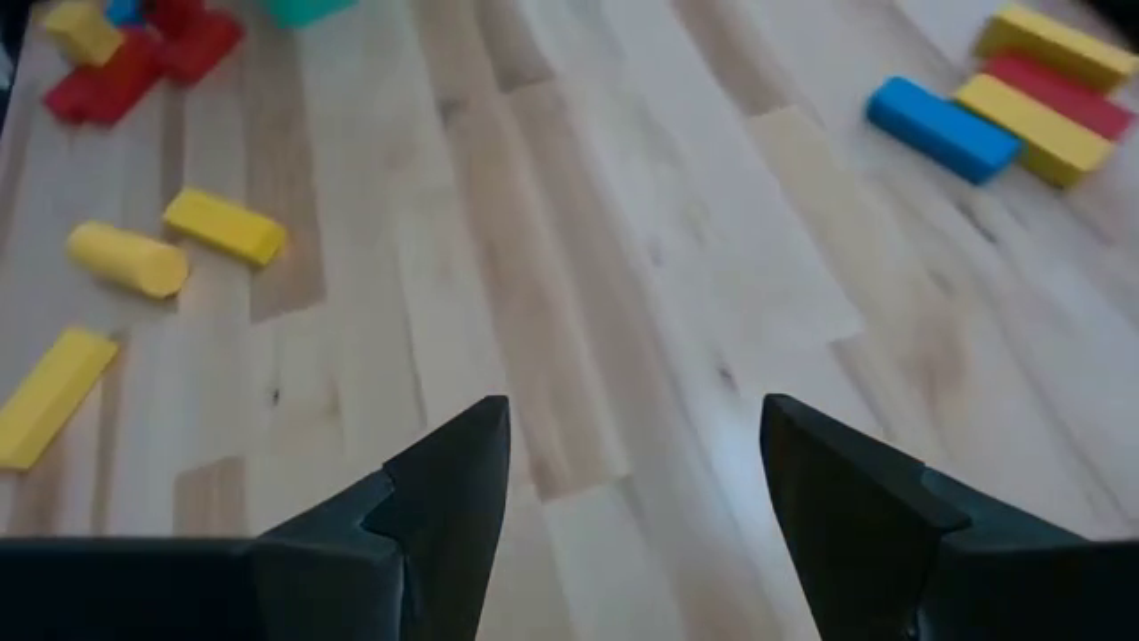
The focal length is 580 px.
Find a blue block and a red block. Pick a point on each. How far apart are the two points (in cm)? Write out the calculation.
Blue block: pixel (958, 139), depth ≈ 30.4 cm
Red block: pixel (1074, 100), depth ≈ 30.7 cm
Offset across the image ≈ 6.8 cm
Depth offset = 30.7 − 30.4 = 0.3 cm
Total distance = √(offset across the image² + depth offset²) = √(6.8² + 0.3²) = 6.8 cm
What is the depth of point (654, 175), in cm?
33.7
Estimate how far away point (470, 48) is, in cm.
40.6
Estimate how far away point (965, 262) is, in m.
0.29
